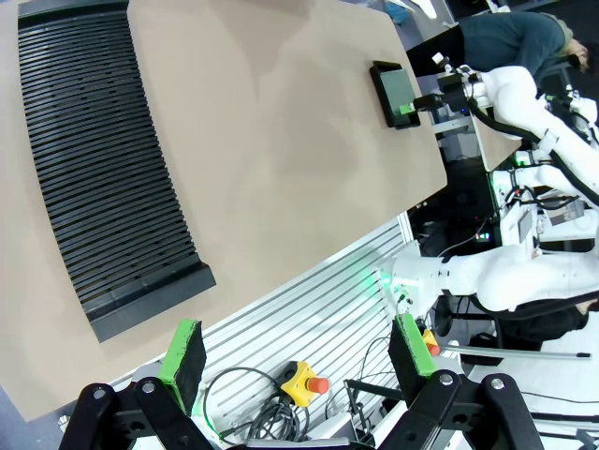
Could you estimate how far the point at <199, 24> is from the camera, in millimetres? That's 510 mm.
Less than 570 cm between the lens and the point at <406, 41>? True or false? true
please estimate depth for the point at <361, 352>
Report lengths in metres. Roughly 0.920 m from the viewpoint.
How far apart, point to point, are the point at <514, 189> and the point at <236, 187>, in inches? 71.6 in or so.
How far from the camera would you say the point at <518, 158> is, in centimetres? It's roughly 225.3 cm from the lens.
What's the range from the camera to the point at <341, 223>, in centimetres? Maybe 68.8 cm.
